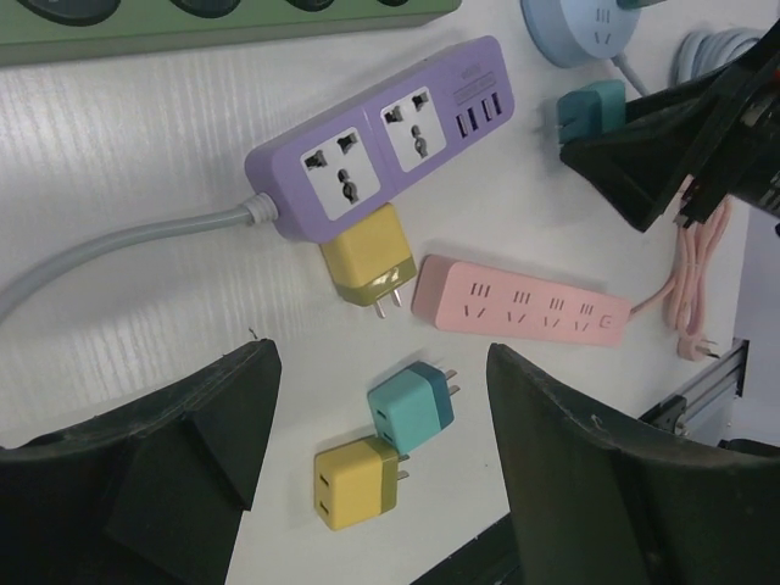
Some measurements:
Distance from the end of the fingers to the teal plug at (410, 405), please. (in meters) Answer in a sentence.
From the fingertips, the distance to the teal plug at (410, 405) comes to 0.147 m.
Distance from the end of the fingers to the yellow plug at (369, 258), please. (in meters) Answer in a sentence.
From the fingertips, the distance to the yellow plug at (369, 258) comes to 0.107 m.
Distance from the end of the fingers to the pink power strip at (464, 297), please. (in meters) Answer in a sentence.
From the fingertips, the distance to the pink power strip comes to 0.152 m.
